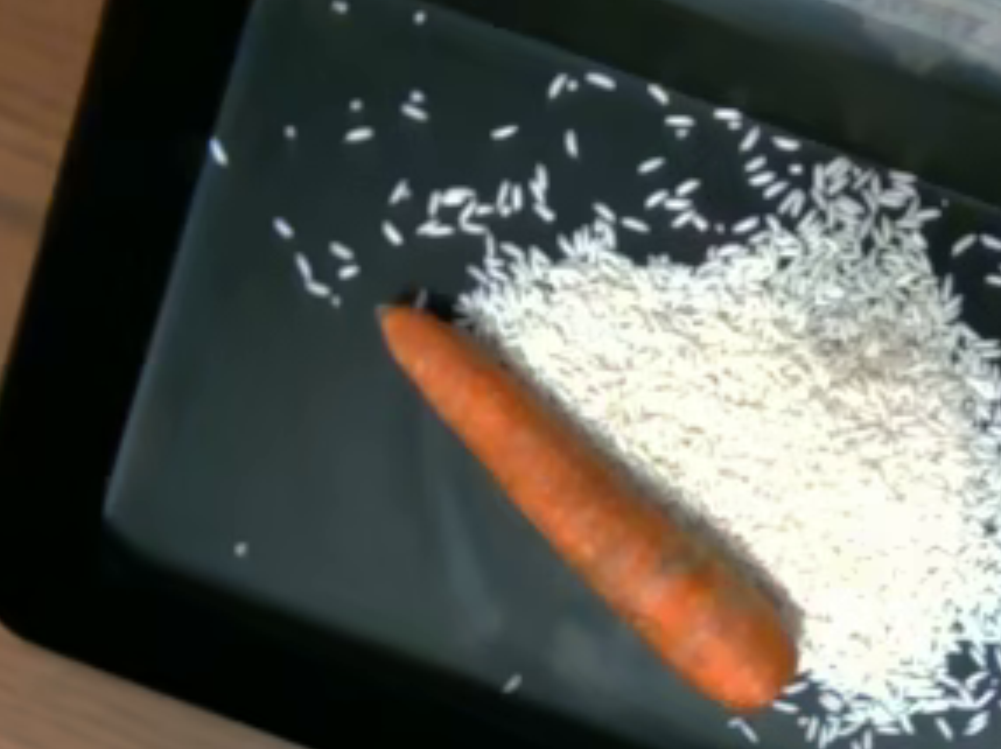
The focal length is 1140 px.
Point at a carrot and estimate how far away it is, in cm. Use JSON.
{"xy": [673, 586], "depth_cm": 26.7}
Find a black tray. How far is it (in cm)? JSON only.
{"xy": [159, 586], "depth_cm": 30.3}
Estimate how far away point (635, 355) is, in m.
0.283
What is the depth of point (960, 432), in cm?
28.0
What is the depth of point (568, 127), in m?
0.281
